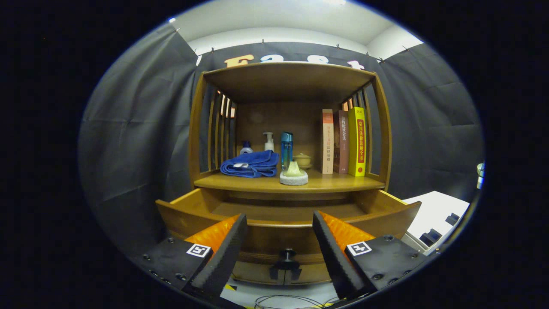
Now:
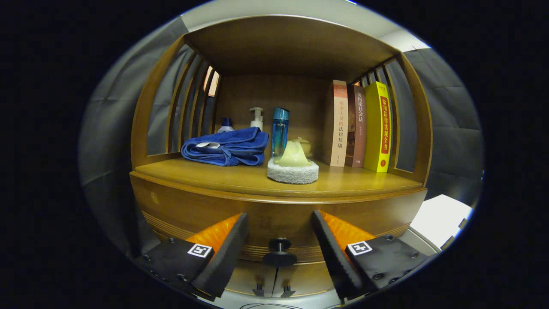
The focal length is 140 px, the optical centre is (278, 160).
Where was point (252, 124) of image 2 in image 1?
[266, 145]
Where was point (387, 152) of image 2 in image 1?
[362, 161]
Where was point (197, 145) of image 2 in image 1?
[234, 165]
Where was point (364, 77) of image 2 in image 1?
[350, 98]
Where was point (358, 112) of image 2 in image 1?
[342, 132]
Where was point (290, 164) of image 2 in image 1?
[292, 175]
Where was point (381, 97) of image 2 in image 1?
[357, 120]
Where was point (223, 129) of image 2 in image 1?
[244, 150]
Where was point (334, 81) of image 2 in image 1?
[323, 110]
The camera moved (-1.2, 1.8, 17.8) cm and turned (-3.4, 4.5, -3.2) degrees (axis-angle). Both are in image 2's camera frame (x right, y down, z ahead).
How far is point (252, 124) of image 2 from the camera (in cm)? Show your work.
Same point in image 1: (266, 145)
Lens distortion: too large to triangulate
Depth by eye: about 47.0 cm
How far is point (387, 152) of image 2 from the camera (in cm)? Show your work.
Same point in image 1: (362, 161)
Lens distortion: too large to triangulate
Depth by eye: about 27.9 cm
